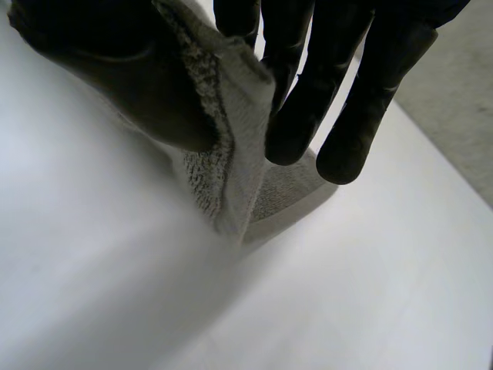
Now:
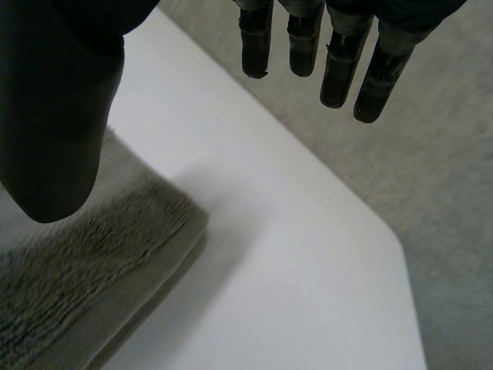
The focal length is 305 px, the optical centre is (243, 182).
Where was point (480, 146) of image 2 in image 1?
out of view
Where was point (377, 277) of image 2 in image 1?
[469, 254]
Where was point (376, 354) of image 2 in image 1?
[448, 300]
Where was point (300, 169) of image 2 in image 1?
[415, 154]
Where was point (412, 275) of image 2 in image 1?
out of view
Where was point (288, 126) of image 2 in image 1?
[411, 115]
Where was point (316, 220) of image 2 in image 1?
[419, 197]
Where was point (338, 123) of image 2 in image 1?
[463, 116]
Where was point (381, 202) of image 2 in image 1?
out of view
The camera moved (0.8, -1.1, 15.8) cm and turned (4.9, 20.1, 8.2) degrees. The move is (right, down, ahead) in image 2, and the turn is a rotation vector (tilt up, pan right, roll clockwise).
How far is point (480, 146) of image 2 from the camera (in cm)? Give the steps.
Same point in image 1: out of view, so can't triangulate
Depth by eye ~ 50.5 cm
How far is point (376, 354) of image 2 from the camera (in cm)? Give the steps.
Same point in image 1: (448, 300)
Lens distortion: small
Without the rotation = (448, 300) rotated by (-4.9, -20.1, -8.2) degrees = (336, 290)
Parallax in y = 290 - 354 = -64 px
Pixels from centre = 290 - 182 = 108 px
Depth = (focal length * move down - pixels from centre * move ahead) / parallax = (305 * (-1.1) - 108 * 15.8) / (-64) = (-335.5 - 1706.4) / (-64) = -2041.9 / (-64) = 31.9 cm
